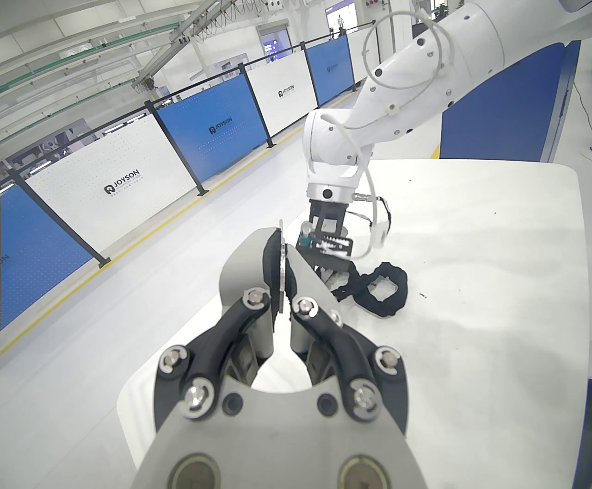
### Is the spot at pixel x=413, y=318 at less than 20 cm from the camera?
nope

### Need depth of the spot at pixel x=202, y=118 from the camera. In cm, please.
274.3 cm, roughly.

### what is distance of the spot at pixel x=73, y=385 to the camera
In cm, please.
It's 128.8 cm away.

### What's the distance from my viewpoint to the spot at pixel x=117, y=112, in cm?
Close to 418.3 cm.

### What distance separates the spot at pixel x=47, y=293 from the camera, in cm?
It's about 210.6 cm away.

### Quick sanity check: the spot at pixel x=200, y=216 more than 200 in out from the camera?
nope

